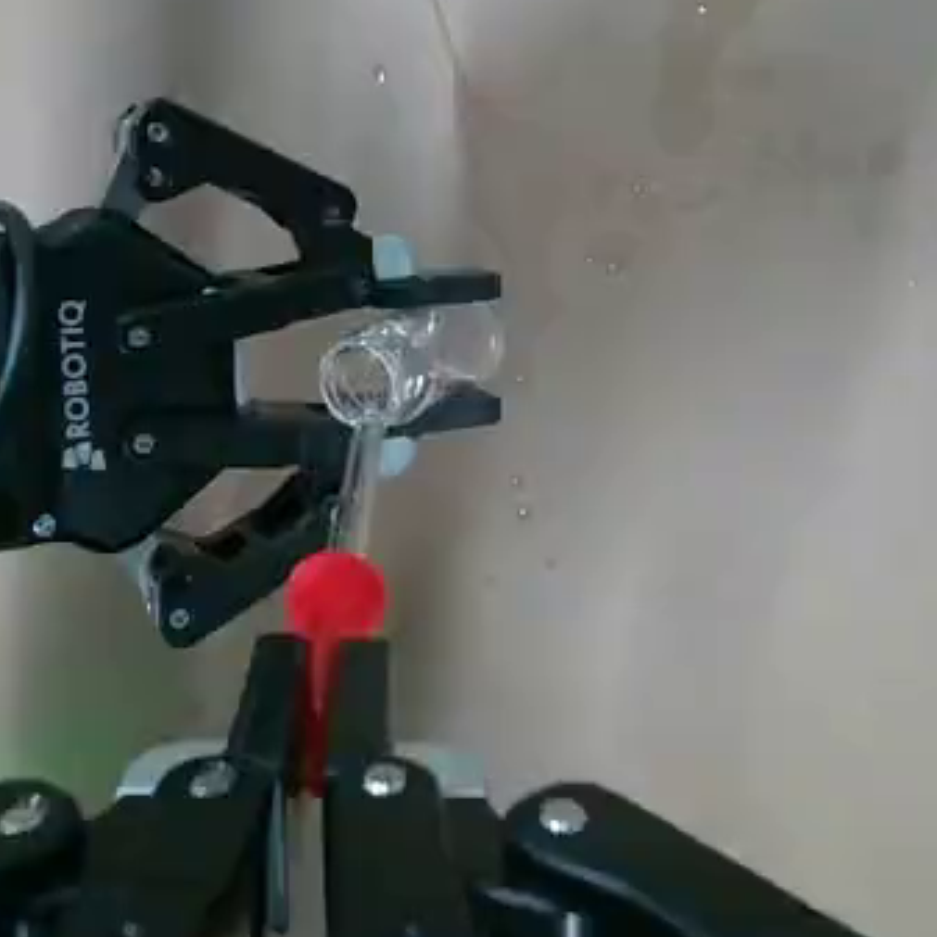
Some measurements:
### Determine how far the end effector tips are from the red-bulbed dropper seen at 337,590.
The Euclidean distance from the gripper fingertips to the red-bulbed dropper seen at 337,590 is 0.017 meters.

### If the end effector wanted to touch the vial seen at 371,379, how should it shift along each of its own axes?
The TCP reaches the vial seen at 371,379 after a tool-frame translation of 0.004 meters right, 0.026 meters up and 0.111 meters forward.

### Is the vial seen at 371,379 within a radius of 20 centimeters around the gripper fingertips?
Yep

